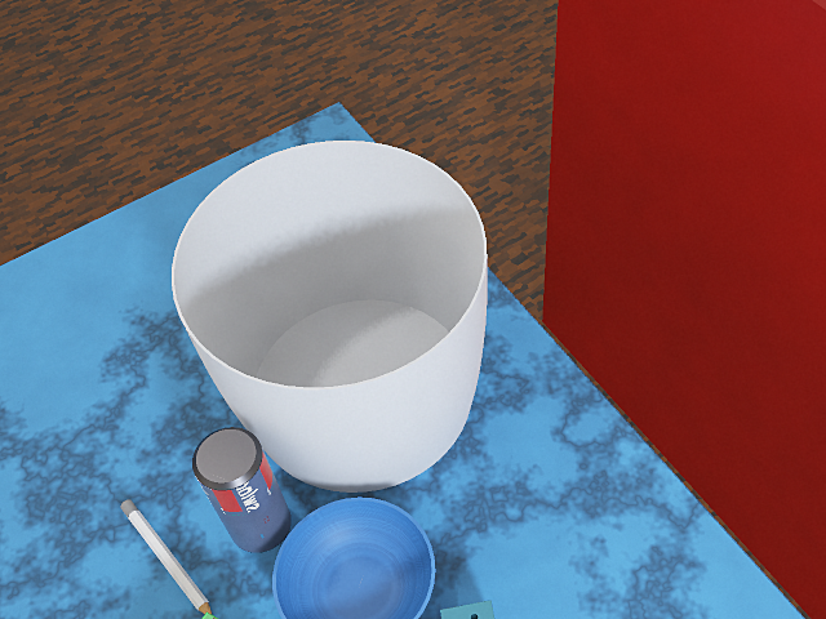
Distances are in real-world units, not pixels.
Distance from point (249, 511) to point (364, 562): 0.116 meters
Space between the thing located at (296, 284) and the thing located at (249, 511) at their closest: 0.010 meters
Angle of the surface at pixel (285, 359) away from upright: 90°
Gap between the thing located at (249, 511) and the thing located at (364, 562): 0.014 meters
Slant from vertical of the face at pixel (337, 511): 24°
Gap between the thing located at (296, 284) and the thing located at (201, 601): 0.112 meters
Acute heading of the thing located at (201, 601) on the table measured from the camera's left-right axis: 50°
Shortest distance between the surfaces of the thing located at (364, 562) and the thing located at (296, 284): 0.016 meters
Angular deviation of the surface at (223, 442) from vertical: 90°
